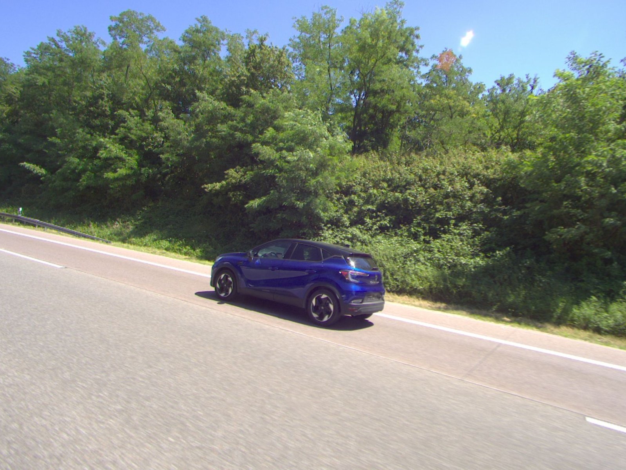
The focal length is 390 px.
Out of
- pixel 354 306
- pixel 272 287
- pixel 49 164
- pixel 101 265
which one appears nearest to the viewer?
pixel 354 306

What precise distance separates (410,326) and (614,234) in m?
11.0

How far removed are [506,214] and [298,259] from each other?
13.4m

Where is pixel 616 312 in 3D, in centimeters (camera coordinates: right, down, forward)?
(944, 231, 1147)

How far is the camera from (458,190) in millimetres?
19034

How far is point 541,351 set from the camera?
7836 mm

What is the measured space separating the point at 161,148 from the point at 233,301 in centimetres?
2353

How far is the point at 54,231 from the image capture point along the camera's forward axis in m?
28.0

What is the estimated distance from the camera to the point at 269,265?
8.21m

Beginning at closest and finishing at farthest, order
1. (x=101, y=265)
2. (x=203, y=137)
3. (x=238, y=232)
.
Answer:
1. (x=101, y=265)
2. (x=238, y=232)
3. (x=203, y=137)

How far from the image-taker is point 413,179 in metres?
20.7

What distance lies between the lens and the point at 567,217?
47.6 ft

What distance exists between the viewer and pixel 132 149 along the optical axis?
3155cm

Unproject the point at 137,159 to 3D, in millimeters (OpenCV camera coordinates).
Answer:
(-13511, -5578, 30867)

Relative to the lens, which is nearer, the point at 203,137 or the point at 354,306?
the point at 354,306

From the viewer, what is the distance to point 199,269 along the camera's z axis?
15.3 m

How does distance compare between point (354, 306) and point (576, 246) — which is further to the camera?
point (576, 246)

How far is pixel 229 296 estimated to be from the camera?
31.3ft

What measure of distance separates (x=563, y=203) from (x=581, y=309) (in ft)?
14.0

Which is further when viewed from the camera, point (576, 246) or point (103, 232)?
point (103, 232)

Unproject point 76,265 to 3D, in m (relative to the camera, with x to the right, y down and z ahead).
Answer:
(-7.01, 0.87, 11.89)

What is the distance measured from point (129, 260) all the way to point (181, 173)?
17.0 meters

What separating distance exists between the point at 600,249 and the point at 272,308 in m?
12.0
